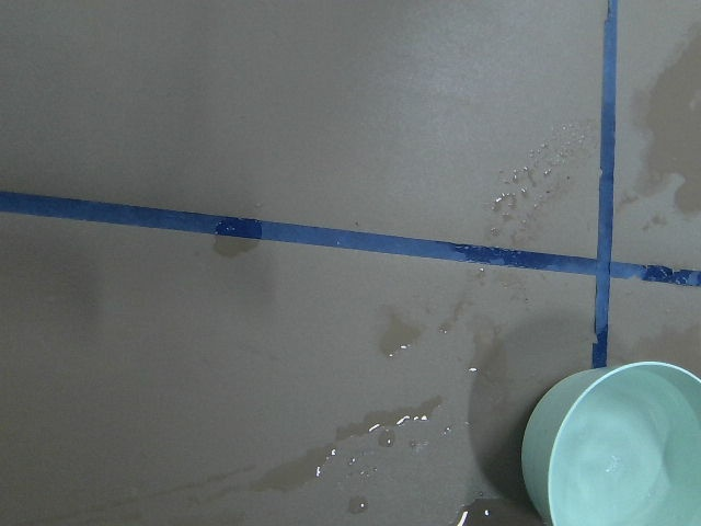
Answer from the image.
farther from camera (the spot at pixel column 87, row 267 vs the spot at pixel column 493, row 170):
the spot at pixel column 493, row 170
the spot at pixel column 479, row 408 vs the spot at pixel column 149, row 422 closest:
the spot at pixel column 149, row 422
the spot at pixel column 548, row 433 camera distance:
0.263m
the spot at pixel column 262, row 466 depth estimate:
0.261m
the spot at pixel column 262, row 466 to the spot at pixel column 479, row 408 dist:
0.123m
